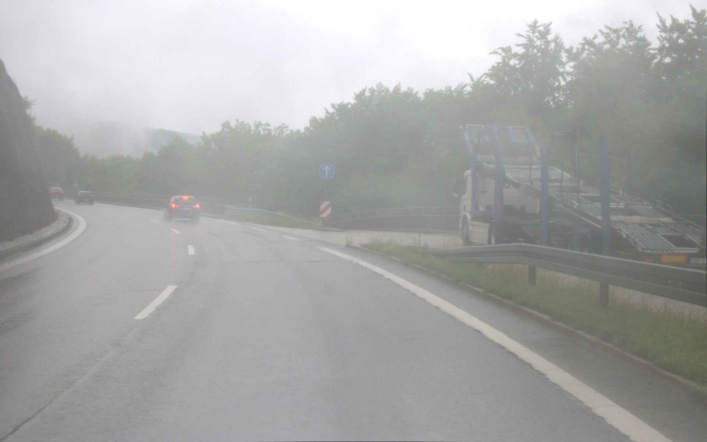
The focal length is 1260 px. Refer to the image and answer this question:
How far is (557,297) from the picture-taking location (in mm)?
16367

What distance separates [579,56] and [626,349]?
215 feet

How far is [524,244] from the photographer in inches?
1531

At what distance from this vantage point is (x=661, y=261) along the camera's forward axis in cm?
2608

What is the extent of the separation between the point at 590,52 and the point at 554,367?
6569 cm

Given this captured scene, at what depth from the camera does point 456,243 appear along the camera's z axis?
2713 centimetres

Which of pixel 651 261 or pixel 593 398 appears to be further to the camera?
pixel 651 261

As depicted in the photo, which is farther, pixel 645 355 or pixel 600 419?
pixel 645 355

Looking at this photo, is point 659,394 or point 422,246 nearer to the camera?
point 659,394

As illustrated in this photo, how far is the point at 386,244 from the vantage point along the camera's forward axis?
3460 centimetres

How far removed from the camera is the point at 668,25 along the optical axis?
6721cm

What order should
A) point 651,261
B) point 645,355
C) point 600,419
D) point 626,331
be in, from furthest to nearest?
1. point 651,261
2. point 626,331
3. point 645,355
4. point 600,419

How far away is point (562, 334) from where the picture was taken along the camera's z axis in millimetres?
14012

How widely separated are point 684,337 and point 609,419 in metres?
3.33

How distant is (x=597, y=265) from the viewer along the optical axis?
26.6m

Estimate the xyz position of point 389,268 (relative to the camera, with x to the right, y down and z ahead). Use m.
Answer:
(0.82, 1.10, 26.97)

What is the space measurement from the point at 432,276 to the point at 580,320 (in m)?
10.7

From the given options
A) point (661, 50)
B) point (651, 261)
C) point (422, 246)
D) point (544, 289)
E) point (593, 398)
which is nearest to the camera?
point (593, 398)

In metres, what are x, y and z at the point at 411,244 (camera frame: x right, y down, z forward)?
(1.59, 0.72, 33.25)

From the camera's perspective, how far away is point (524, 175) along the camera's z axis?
38.9 meters

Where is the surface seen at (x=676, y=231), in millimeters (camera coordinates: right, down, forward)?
(6786, 315, 26288)

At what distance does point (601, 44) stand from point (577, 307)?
61790 millimetres

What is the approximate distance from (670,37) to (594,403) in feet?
199
